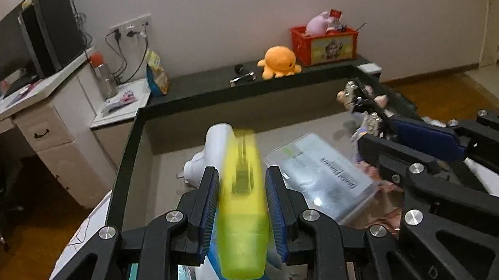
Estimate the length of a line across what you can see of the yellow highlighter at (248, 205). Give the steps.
Actual size ≈ 2.2 cm
Opposite edges: (218, 205), (267, 205)
Size in pixels = 267 − 218 = 49 px
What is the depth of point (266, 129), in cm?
26.3
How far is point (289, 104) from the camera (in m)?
0.264
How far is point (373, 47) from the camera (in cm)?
129.4
